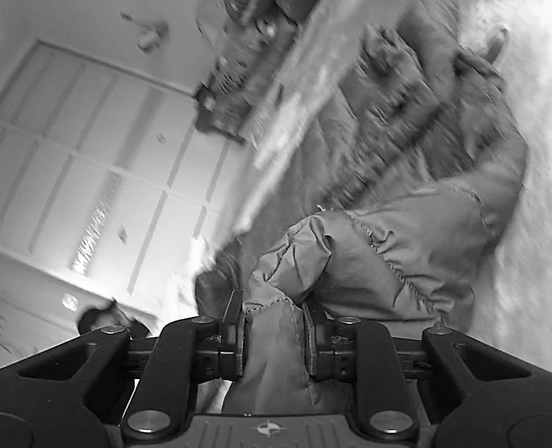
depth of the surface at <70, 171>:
2.56 m
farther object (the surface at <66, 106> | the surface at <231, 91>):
The surface at <66, 106>
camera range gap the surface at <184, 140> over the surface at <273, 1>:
1.34 m
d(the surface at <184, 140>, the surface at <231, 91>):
0.86 m
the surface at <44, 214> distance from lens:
2.44 m
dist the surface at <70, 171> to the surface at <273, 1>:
1.80 m
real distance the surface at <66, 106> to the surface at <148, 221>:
1.05 m
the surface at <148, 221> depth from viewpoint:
2.70 m
